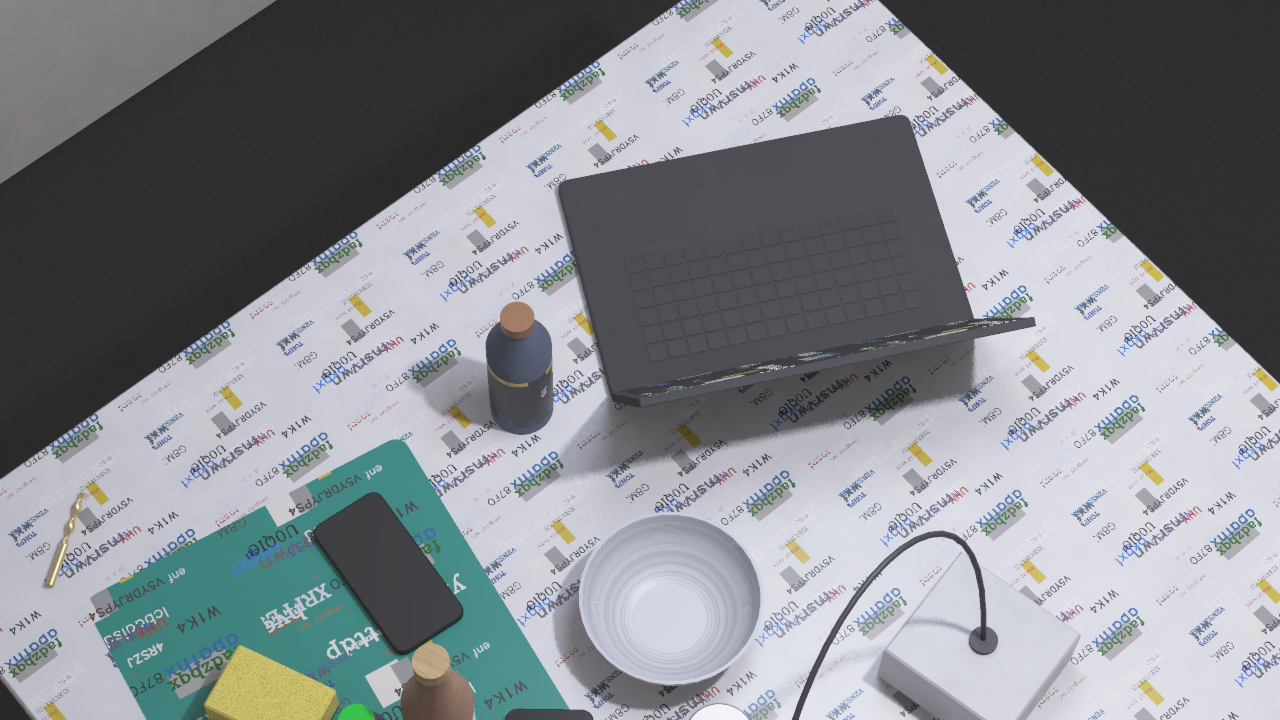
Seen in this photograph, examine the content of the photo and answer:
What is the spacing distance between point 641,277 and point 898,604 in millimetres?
398

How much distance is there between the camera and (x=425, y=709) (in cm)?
226.7

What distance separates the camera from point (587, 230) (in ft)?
8.685

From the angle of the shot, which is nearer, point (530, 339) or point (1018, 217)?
point (530, 339)

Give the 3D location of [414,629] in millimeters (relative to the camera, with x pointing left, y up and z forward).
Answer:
(200, -239, 2467)

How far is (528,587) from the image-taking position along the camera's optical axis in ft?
8.189

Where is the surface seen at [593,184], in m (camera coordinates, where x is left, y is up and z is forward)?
(0.045, 0.168, 2.670)

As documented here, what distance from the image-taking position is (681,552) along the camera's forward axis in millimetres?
2494

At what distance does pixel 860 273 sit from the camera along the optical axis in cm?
263.0

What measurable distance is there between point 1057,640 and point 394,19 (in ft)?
5.604

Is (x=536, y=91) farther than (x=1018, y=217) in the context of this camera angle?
Yes

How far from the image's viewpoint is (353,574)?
2490 mm

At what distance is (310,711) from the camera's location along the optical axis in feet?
7.865

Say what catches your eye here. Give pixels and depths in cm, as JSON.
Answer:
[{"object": "sponge", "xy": [267, 692], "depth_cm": 240.4}, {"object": "laptop", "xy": [767, 262], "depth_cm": 263.4}]

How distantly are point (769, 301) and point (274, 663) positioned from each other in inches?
22.75

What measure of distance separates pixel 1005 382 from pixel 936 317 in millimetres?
89

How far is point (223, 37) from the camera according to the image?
3783mm

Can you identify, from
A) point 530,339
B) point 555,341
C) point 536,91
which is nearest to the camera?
point 530,339
